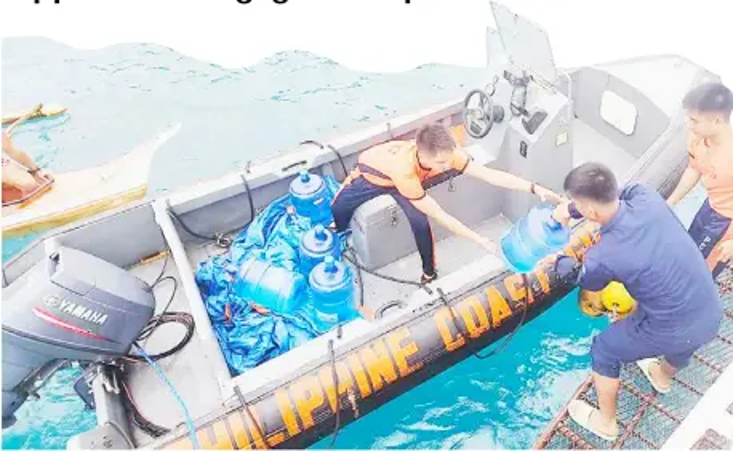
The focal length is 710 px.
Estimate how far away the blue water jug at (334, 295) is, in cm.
370.9
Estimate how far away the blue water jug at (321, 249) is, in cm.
392.0
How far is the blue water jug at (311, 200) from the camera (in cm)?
418.0
